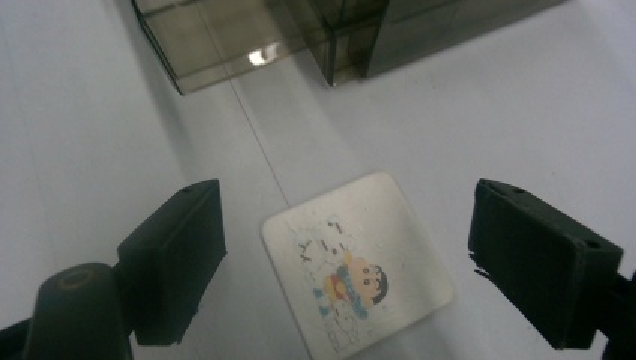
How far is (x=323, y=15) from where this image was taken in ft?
0.369

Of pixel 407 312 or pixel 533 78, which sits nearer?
pixel 407 312

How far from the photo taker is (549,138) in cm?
14.7

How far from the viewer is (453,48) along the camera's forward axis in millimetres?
161

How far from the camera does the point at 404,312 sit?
122mm

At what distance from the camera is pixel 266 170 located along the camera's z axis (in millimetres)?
140

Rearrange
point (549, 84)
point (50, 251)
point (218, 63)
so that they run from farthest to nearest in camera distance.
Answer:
point (549, 84), point (50, 251), point (218, 63)

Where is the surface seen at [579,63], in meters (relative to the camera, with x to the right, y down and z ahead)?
(0.130, -0.057, 0.160)

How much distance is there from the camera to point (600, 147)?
5.78 inches

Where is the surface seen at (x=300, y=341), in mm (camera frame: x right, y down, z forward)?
(-6, 60, 120)

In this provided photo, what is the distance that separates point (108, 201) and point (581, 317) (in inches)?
6.17

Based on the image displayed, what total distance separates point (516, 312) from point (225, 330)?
0.111 metres

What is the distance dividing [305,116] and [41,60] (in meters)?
0.130

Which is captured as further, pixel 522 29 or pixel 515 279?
pixel 522 29

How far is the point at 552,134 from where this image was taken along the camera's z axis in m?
0.148

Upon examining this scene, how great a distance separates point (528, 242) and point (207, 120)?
0.128m

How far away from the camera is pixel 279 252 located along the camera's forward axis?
0.127m

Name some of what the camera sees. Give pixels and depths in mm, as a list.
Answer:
- small white square card [357,263]: 127 mm
